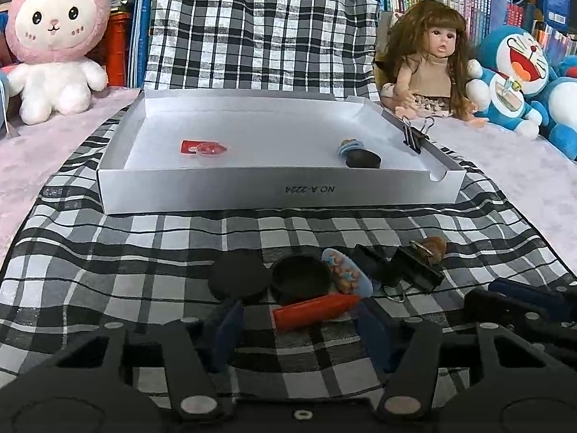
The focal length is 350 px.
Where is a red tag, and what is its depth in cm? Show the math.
Location: (205, 147)
Edges: (180, 146), (226, 149)
Size in the image = sqrt((226 - 180)^2 + (149 - 146)^2) = 46 px
Real size: about 4.3 cm
Distance = focal length * real size / size in the image = 350 * 4.3 / 46 = 32.7 cm
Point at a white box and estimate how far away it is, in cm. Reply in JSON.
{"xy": [282, 195], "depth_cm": 24.4}
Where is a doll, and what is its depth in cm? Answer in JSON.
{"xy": [431, 62], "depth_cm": 55.0}
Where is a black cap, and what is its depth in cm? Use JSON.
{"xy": [363, 158], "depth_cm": 32.7}
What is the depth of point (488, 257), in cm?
23.7
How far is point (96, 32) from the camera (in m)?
0.38
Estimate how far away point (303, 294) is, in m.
0.18
